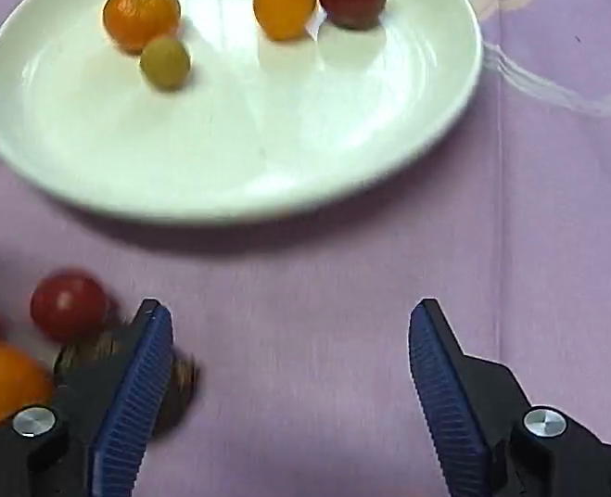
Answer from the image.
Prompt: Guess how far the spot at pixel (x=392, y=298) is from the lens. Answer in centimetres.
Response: Looks like 21.4 centimetres.

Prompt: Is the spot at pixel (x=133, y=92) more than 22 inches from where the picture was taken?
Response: Nope

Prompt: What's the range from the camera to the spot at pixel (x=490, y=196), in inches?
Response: Estimated at 9.3 inches.

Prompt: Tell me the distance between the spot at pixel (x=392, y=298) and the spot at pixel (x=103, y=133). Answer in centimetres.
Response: It comes to 15.6 centimetres.

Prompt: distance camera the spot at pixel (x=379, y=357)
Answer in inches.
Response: That's 7.9 inches.

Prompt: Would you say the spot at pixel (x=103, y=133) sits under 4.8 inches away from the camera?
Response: Nope

